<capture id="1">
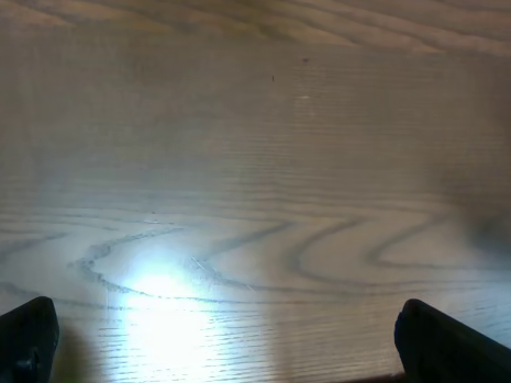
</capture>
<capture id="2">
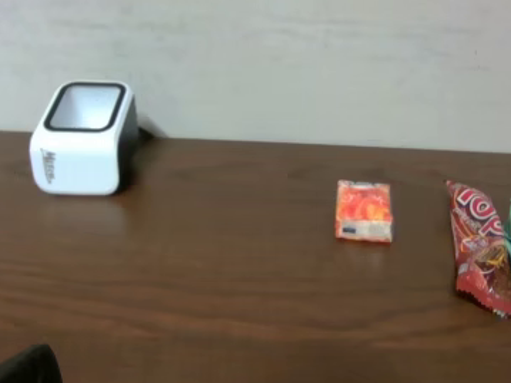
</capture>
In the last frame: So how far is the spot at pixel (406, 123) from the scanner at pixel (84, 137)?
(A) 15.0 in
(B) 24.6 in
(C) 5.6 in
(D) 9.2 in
A
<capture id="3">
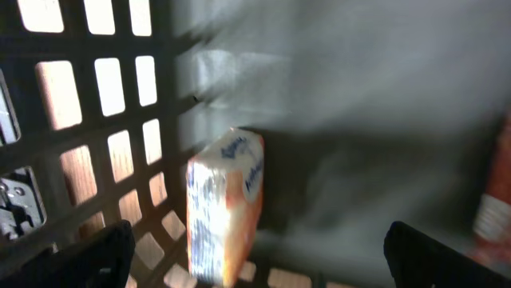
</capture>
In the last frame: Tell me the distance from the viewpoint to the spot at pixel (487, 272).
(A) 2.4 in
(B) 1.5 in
A
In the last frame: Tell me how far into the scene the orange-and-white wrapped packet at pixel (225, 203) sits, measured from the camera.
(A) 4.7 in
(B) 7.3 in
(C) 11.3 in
A
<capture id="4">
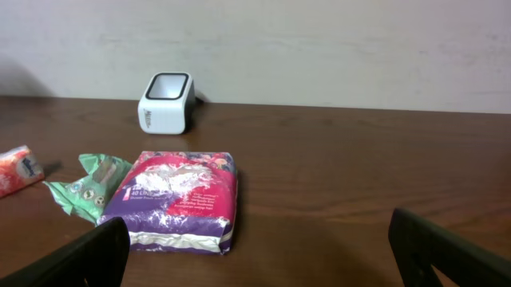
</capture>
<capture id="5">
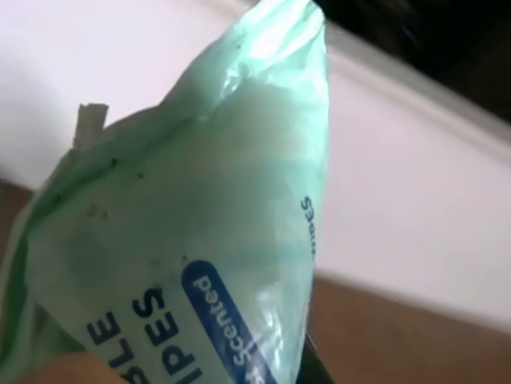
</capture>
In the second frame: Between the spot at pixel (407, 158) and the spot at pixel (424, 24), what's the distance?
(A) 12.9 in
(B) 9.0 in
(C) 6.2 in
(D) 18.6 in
C
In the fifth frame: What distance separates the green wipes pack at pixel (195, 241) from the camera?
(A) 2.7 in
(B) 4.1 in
A
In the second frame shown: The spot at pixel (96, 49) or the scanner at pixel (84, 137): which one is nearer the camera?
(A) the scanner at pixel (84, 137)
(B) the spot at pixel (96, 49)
A
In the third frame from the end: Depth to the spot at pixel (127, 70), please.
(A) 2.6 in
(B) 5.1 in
B
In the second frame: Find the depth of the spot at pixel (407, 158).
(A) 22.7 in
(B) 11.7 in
A
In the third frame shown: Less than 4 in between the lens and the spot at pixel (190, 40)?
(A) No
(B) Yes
A
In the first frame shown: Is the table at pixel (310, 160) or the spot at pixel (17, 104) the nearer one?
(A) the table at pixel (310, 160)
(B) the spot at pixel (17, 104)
B
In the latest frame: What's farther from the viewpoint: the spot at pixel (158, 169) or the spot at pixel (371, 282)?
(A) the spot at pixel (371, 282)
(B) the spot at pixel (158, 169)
A
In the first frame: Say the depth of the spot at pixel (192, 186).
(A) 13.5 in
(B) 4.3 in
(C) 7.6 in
A
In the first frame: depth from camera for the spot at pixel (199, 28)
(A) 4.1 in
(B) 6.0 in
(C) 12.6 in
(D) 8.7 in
C
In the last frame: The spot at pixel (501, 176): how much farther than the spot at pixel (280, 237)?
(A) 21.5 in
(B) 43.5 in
A
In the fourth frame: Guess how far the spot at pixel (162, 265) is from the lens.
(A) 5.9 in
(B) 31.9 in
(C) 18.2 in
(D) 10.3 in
D
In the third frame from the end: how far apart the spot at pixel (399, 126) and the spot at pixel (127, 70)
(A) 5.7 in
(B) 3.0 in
A
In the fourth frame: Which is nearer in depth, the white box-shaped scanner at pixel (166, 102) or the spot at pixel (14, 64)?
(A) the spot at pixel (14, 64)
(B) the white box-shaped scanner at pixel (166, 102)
B
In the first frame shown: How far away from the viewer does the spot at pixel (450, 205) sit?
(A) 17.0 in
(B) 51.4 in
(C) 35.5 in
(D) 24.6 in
A
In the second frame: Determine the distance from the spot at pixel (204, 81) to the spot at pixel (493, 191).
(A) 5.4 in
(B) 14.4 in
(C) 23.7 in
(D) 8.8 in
B
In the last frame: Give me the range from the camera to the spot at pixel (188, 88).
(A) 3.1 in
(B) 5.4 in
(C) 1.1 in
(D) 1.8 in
A
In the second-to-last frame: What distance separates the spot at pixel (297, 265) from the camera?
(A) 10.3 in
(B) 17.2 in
A
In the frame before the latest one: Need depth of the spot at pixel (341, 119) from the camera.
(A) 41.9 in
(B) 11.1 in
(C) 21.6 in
C
